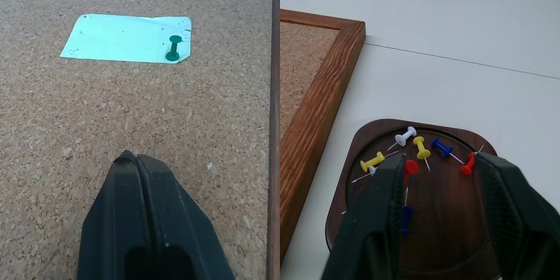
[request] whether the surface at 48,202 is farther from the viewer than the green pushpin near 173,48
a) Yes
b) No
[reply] b
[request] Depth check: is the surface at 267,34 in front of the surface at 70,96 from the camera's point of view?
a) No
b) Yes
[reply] a
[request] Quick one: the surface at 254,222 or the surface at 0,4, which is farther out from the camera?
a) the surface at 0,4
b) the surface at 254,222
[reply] a
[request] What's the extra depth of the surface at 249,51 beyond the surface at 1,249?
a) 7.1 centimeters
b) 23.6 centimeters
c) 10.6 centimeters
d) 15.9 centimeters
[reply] a
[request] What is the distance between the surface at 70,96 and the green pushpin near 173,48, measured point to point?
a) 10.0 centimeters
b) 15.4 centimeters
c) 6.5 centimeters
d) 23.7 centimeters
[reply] c
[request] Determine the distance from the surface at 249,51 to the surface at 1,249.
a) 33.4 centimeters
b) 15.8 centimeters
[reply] b
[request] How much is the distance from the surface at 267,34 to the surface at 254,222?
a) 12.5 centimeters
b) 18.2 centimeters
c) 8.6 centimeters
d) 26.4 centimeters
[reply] a
